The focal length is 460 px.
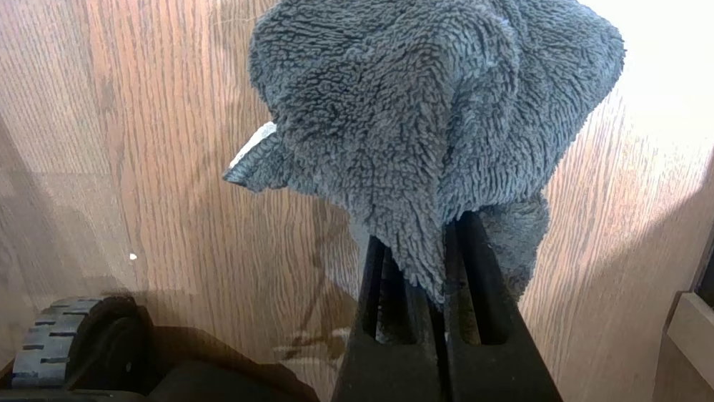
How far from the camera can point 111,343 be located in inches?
20.06

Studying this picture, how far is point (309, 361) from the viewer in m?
0.590

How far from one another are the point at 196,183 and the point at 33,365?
227 mm

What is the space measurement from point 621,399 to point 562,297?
0.219 m

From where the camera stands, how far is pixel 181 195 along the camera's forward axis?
509mm

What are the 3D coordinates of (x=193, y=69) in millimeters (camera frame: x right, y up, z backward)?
(-155, 124, -454)

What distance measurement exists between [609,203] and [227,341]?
1.591 feet

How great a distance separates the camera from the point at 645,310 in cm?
57.0

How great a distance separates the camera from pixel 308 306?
556mm

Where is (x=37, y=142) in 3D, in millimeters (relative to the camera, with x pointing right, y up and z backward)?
(-327, 59, -495)

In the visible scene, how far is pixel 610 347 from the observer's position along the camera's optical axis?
589 mm

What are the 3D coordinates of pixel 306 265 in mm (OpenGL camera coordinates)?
(-57, -74, -534)

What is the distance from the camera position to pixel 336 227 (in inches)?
20.23

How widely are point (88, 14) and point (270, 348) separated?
0.407 metres

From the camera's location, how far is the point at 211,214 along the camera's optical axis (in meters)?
0.515

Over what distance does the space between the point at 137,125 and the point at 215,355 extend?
29.6cm

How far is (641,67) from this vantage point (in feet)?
1.449

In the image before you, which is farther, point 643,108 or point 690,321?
point 690,321

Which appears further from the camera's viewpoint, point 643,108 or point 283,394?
point 283,394

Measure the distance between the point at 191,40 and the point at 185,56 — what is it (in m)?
0.016
